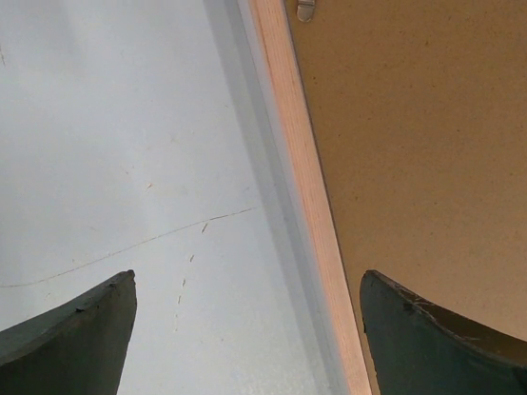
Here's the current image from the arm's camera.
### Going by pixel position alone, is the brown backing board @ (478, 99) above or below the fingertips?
above

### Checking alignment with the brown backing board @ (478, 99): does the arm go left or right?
right

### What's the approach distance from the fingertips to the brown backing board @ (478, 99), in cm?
12.6 centimeters

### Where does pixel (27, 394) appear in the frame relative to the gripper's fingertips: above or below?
below

